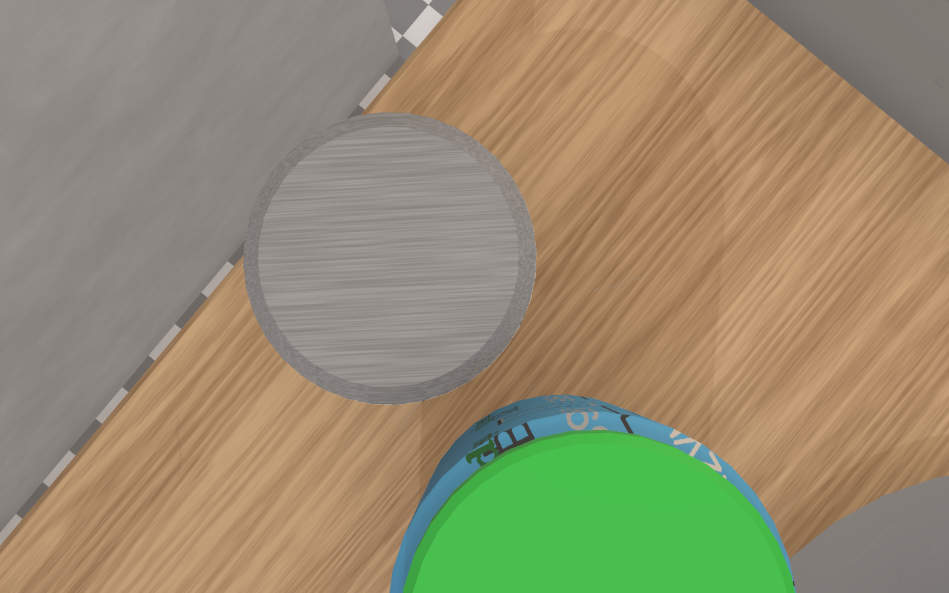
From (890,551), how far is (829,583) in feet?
0.068

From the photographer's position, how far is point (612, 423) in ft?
0.966

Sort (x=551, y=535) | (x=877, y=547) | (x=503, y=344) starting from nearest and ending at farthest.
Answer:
(x=551, y=535) → (x=503, y=344) → (x=877, y=547)

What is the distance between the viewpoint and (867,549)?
413 mm

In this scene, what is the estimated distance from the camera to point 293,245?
309mm

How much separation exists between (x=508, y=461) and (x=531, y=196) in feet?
0.548

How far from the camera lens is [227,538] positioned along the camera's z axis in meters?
0.428

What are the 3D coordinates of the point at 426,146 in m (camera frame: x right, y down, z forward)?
(-0.011, -0.033, 0.310)

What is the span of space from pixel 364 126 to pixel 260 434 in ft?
0.489

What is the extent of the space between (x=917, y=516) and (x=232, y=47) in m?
0.518

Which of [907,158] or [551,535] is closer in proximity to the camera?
[551,535]

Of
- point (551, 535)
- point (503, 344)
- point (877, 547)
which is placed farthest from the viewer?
point (877, 547)

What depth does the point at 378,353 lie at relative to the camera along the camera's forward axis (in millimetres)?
308

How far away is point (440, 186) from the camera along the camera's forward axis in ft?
1.015

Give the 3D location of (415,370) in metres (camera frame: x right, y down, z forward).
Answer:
(-0.013, 0.016, 0.308)

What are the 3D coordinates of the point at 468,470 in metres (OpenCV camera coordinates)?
(-0.001, 0.037, 0.294)

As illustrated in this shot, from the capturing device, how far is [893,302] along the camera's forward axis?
0.429m

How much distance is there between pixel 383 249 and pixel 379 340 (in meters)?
0.020

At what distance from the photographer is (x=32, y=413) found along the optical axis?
1009 mm

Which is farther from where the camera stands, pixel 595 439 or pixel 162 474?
pixel 162 474

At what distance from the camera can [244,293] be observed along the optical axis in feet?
1.414

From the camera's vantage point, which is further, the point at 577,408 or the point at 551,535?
the point at 577,408

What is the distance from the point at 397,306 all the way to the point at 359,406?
0.415ft
